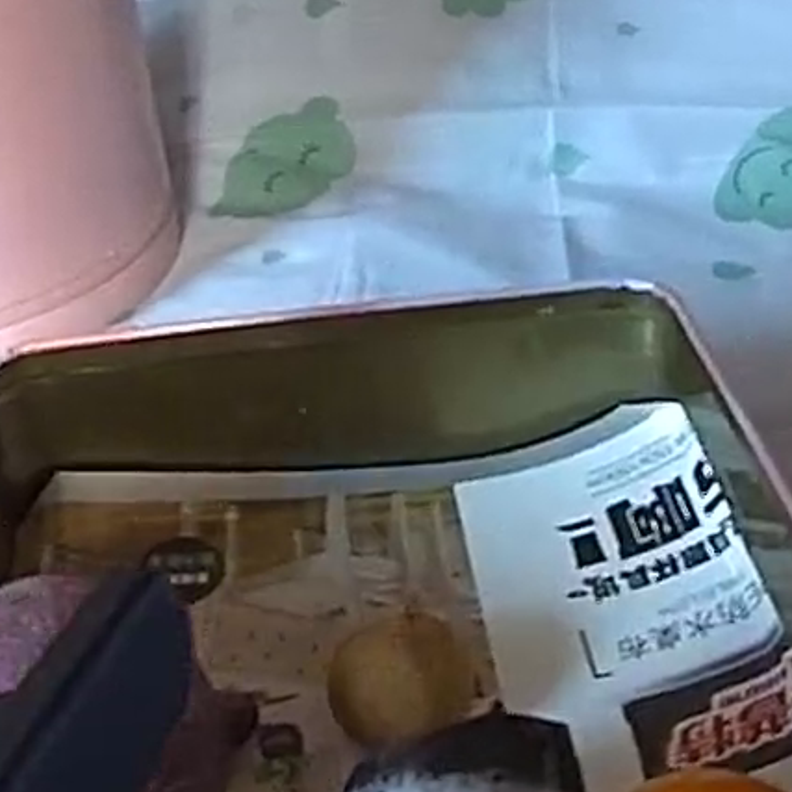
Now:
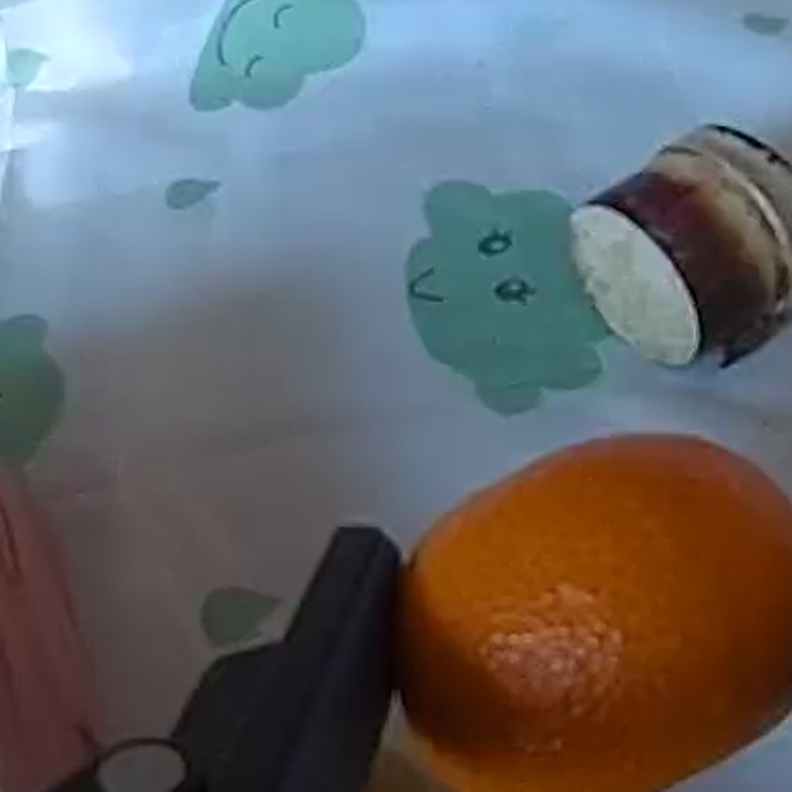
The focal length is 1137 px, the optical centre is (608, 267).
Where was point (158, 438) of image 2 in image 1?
[747, 411]
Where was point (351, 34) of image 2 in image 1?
out of view
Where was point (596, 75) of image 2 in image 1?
out of view
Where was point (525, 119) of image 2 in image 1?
out of view
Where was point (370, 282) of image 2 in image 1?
out of view
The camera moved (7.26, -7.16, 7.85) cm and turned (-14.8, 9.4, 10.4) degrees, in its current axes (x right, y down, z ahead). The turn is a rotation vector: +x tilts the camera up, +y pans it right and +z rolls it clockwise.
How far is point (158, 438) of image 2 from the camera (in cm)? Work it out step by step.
Match in image 1: (747, 411)
Lens distortion: too large to triangulate
Depth by eye ≈ 20.1 cm
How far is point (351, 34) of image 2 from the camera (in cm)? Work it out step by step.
Match in image 1: out of view, so can't triangulate
Depth by eye ≈ 29.4 cm
